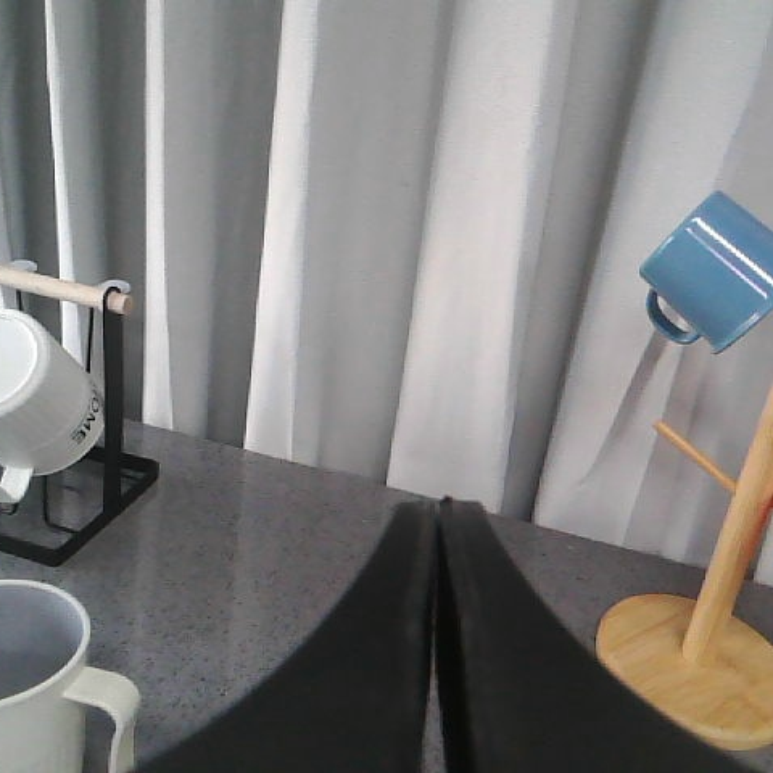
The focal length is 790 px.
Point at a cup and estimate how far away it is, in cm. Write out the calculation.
Pixel: (720, 269)
Edge pixels: (672, 232), (759, 318)
Apparent size = sqrt((759 - 672)**2 + (318 - 232)**2) = 122 px
True size ~ 6.6 cm
Distance = focal length * true size / apparent size = 790 * 6.6 / 122 = 42.7 cm
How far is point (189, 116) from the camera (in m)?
0.638
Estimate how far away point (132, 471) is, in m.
0.652
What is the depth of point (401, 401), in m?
0.685
